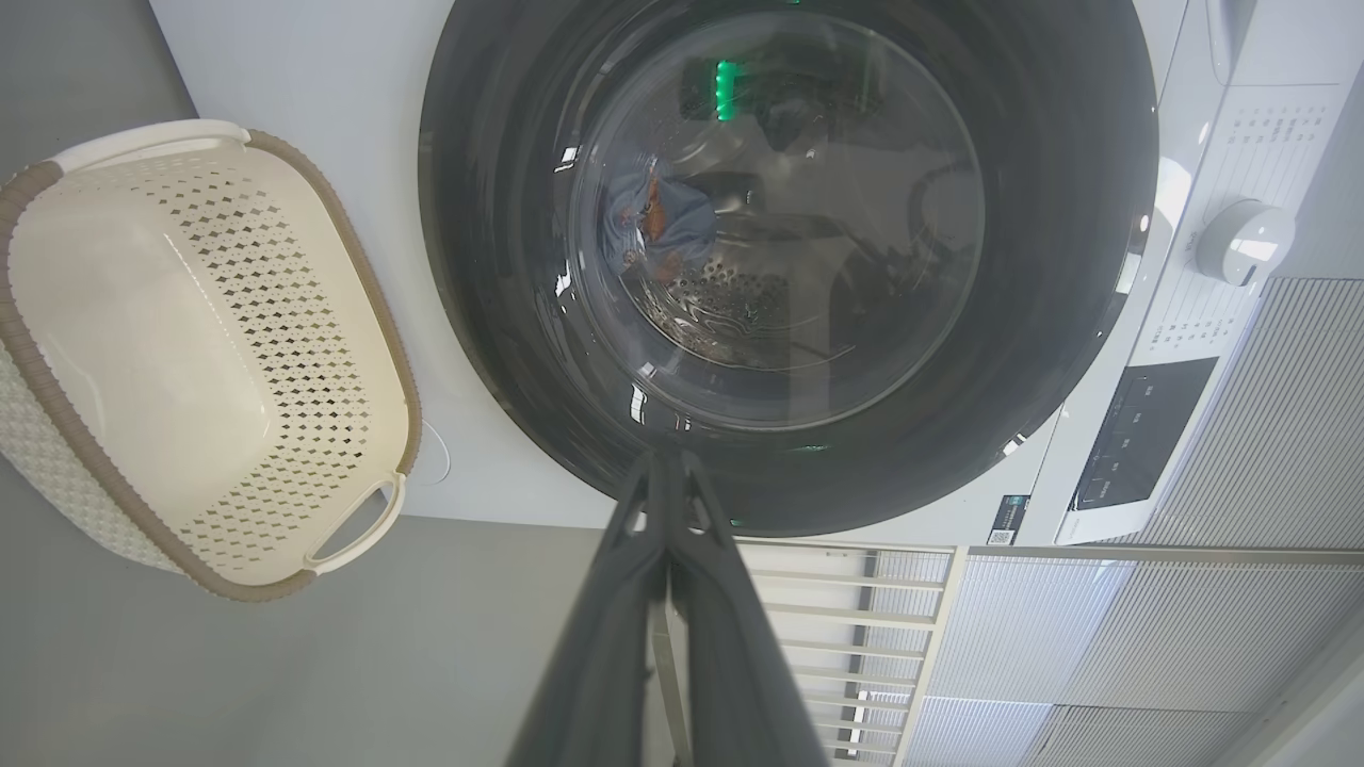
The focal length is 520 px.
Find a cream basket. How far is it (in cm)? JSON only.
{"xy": [210, 419], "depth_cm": 42.5}
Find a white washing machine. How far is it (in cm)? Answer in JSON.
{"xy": [1077, 317], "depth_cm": 30.0}
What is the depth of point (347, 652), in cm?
53.6
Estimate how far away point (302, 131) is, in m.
0.37
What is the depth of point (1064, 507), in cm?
45.1
